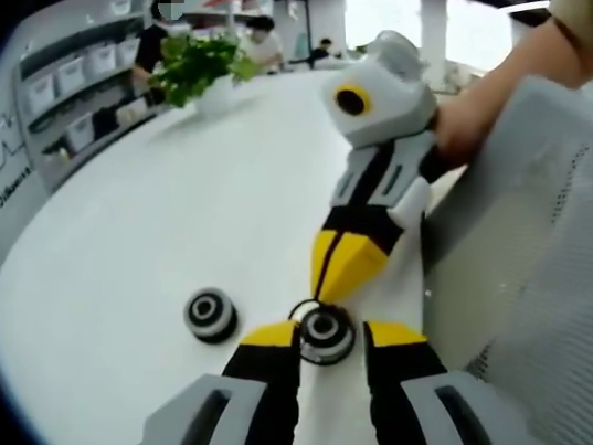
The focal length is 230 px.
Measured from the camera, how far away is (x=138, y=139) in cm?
70.9

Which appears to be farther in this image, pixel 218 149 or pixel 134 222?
pixel 218 149

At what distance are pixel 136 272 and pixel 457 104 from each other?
0.375 meters

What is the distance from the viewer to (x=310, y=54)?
161.9 cm

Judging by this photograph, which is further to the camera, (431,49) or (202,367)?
(431,49)

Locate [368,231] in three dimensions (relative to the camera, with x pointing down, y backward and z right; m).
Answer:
(0.005, -0.134, 0.042)

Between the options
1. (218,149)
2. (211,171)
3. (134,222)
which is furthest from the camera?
(218,149)

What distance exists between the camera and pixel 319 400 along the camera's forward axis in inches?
4.76

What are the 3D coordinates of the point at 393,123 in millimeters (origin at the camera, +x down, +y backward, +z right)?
(-69, -142, 66)

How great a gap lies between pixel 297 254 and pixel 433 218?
0.482ft

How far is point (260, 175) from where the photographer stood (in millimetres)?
340

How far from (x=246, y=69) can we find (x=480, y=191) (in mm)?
727

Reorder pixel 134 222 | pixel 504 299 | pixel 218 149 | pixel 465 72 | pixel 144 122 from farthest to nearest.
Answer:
pixel 465 72, pixel 144 122, pixel 218 149, pixel 134 222, pixel 504 299

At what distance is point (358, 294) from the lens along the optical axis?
0.178 meters

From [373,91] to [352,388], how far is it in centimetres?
19.7

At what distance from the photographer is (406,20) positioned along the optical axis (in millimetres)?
2916

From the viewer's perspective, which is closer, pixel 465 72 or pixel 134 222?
pixel 134 222

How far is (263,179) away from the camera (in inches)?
12.93

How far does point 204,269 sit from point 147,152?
522mm

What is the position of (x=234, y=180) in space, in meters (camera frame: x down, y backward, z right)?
(-0.061, -0.339, -0.093)

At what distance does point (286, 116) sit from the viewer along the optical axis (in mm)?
559

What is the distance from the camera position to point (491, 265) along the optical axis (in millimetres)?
137

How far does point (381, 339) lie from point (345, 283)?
0.165ft
